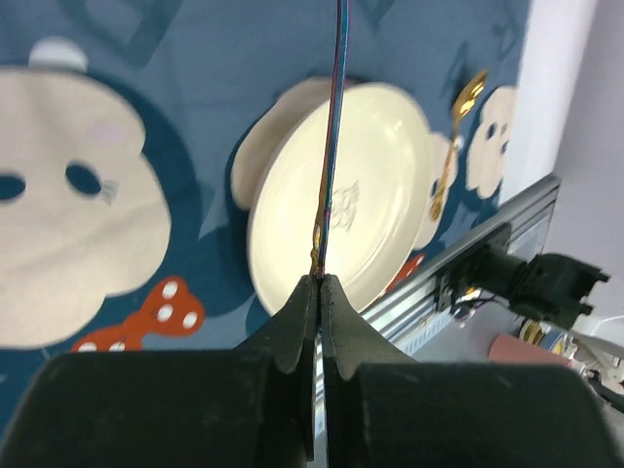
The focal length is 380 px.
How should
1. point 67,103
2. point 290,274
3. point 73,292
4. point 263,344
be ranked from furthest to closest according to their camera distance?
1. point 290,274
2. point 73,292
3. point 67,103
4. point 263,344

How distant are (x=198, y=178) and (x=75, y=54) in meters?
0.08

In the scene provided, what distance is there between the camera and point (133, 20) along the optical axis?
17.8 cm

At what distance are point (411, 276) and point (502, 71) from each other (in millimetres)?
255

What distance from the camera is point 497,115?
0.46 meters

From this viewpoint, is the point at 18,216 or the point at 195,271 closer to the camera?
the point at 18,216

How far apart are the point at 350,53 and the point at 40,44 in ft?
0.61

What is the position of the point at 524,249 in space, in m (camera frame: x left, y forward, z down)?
(-0.386, 0.704, 0.027)

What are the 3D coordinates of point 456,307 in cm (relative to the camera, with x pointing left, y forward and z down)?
(-20.4, 55.5, 10.7)

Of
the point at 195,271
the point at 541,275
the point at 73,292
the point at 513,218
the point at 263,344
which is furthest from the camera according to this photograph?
the point at 513,218

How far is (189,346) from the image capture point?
0.878ft

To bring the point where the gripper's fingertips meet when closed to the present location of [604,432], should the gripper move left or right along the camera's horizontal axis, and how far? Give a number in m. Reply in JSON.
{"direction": "right", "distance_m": 0.022}

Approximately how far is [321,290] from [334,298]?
10 millimetres

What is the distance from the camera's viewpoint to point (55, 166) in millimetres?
177

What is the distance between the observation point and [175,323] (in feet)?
0.83

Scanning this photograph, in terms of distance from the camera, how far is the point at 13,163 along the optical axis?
0.17m

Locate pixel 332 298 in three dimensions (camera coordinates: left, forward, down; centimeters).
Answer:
(-0.5, 11.4, 1.9)

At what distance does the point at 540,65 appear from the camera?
495mm

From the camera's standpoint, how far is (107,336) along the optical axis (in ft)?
0.74

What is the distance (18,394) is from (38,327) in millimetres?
40

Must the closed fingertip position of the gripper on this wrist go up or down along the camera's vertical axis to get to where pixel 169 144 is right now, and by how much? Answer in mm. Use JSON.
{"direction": "up", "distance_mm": 69}

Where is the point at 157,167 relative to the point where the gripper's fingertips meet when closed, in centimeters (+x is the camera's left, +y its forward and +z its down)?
(8.9, 6.0, -5.6)

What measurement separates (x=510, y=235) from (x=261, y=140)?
51.9cm

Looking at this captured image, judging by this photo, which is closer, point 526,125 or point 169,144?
point 169,144

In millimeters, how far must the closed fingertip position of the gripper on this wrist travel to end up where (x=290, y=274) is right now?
154

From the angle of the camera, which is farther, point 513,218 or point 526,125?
point 513,218

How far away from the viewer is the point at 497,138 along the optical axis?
1.566 ft
